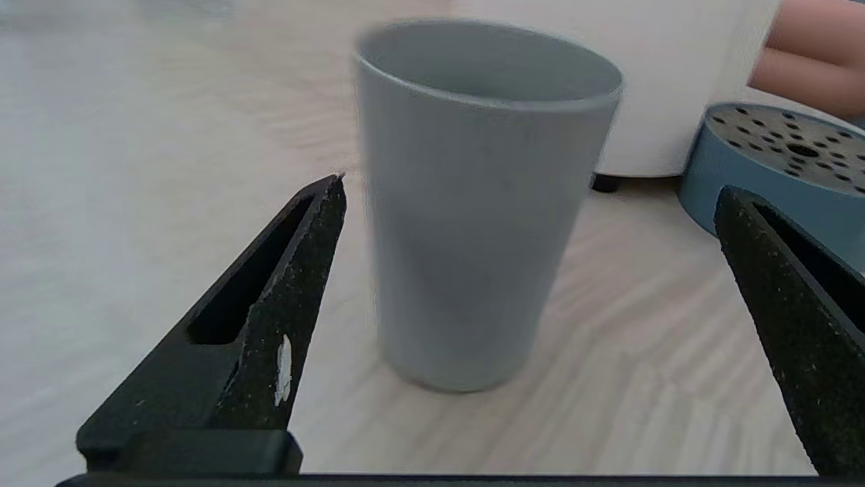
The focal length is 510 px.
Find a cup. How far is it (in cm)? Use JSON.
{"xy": [477, 200], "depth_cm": 13.2}
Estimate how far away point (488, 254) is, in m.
0.145
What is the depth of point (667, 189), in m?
0.338
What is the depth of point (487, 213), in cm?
13.5
